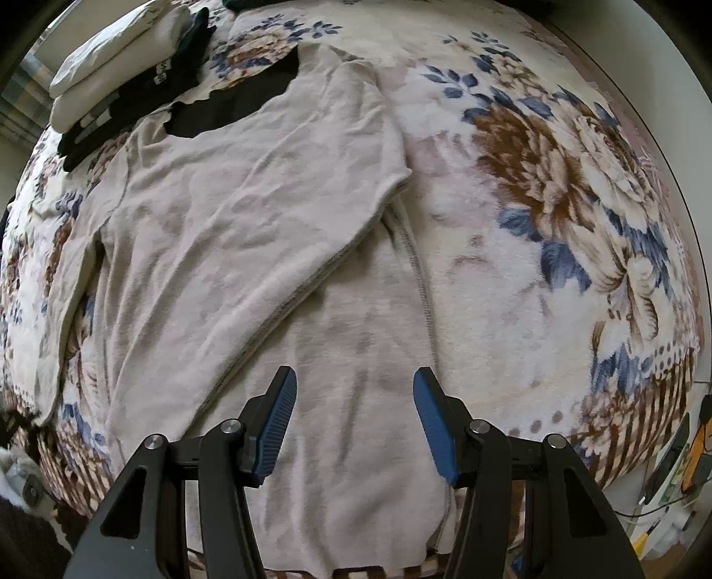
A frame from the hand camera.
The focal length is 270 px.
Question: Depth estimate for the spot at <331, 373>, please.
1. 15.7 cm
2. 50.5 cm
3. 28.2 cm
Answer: 1

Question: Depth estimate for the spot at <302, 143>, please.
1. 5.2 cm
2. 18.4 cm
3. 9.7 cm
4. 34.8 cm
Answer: 2

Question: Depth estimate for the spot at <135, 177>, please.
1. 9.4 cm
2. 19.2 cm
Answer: 2

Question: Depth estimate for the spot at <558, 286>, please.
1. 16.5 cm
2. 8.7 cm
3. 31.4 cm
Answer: 1

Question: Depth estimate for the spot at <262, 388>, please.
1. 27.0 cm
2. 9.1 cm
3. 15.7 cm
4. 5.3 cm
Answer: 3

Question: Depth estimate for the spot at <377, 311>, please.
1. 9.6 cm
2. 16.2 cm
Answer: 2

